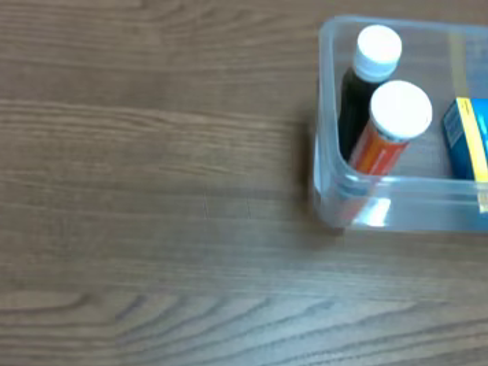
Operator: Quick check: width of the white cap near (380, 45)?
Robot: Roughly 3 cm.
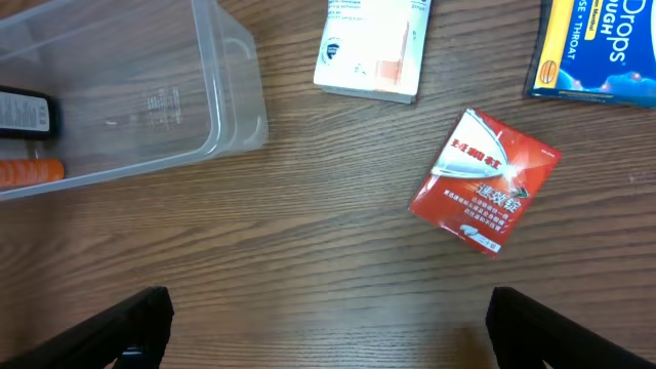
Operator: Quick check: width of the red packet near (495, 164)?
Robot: Roughly 7 cm.
